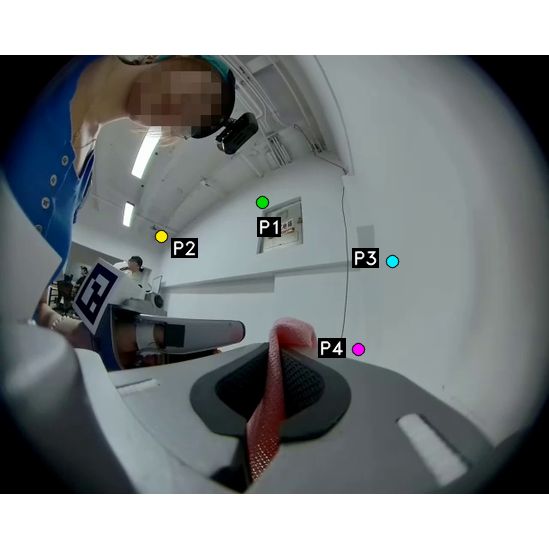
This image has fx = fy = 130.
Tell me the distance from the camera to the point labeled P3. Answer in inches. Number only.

17.6

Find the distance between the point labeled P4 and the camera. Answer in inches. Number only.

25.2

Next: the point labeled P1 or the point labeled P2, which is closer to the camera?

point labeled P1

